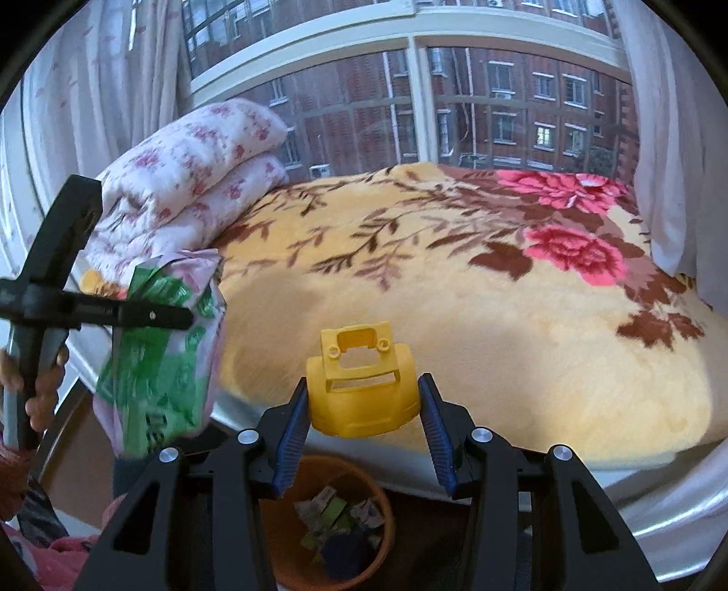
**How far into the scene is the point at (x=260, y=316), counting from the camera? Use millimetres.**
about 329 mm

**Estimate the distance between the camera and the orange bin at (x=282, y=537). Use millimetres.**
about 397 mm

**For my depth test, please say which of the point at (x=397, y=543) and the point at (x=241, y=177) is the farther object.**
the point at (x=241, y=177)

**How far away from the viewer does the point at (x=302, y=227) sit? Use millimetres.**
about 522 mm

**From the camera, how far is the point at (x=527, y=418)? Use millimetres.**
about 189 mm

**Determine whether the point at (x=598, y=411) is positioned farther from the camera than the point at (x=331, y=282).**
no

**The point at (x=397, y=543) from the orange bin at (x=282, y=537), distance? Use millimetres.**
about 246 mm

